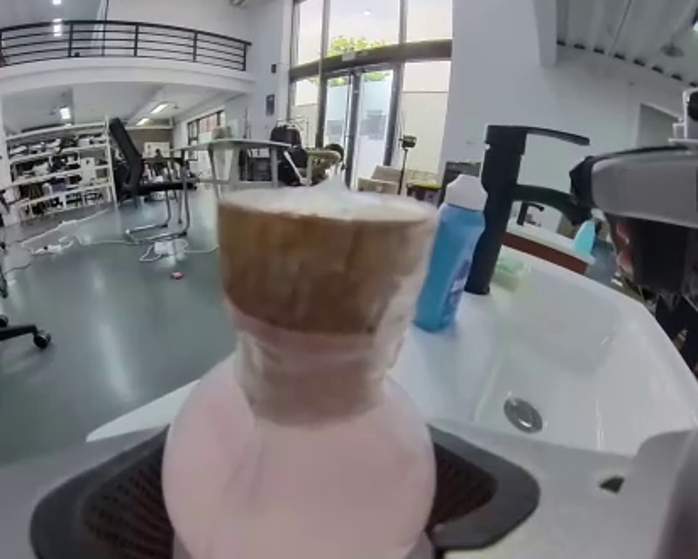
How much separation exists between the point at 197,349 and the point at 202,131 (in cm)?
829.8

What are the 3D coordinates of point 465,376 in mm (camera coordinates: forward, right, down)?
(178, 88, 70)

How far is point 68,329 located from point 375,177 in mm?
4159

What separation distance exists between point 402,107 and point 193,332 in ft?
15.238

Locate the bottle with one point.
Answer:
[309,380]

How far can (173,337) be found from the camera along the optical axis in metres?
0.777

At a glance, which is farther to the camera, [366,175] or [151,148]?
[151,148]

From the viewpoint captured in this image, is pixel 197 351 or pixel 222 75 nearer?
pixel 197 351

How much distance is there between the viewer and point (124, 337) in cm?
70.8

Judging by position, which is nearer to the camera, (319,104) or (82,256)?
(82,256)

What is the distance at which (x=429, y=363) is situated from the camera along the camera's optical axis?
18.8 centimetres

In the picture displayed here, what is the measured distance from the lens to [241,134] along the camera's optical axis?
5425mm

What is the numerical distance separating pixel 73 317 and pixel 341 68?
5.526 metres

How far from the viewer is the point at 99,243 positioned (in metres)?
1.558

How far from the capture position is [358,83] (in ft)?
13.684

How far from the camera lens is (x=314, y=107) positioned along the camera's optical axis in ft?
15.682

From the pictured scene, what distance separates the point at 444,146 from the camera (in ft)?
11.492

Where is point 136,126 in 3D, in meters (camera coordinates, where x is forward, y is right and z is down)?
(5.398, -6.034, -4.839)
